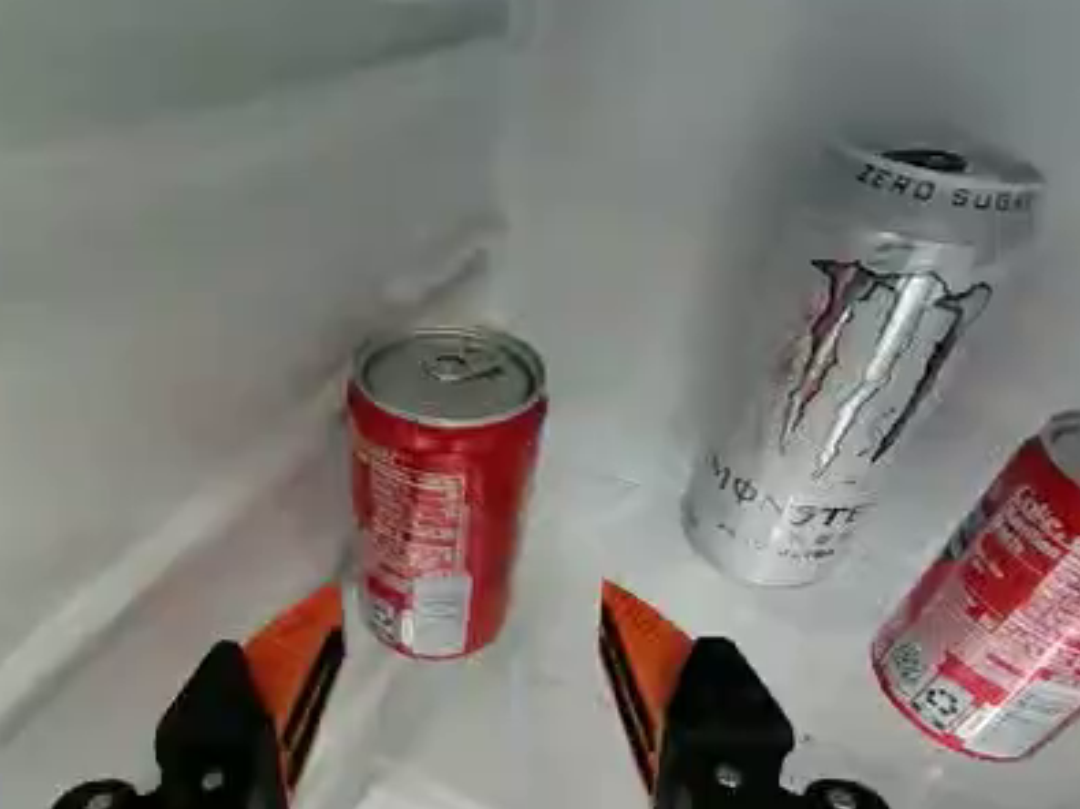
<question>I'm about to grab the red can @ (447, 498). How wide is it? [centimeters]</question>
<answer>roughly 5 cm</answer>
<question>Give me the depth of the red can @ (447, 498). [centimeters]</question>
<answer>About 18 cm.</answer>
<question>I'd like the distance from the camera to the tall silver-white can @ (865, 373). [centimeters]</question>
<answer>Around 19 cm.</answer>
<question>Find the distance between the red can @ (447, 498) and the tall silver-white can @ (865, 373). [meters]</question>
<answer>Approximately 0.13 m.</answer>
